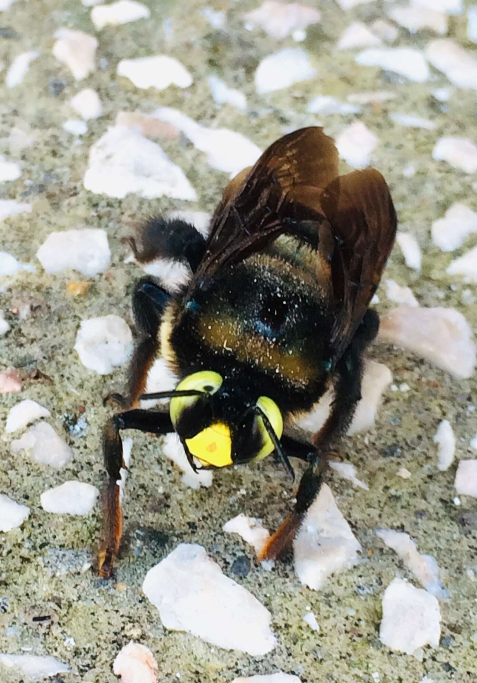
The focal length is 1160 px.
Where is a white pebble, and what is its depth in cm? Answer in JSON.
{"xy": [208, 602], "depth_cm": 6.4}
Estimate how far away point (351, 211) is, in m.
0.06
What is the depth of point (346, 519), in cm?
6.9
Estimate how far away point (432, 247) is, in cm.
8.4
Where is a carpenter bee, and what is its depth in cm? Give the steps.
Pixel: (259, 318)
Edge pixels: (108, 574), (333, 144)
Apparent span = √((333 - 108)² + (574 - 144)²) = 485 px
True span ≈ 2.6 cm
Distance from the camera = focal length · true span / apparent span = 1160 · 2.6 / 485 = 6.2 cm
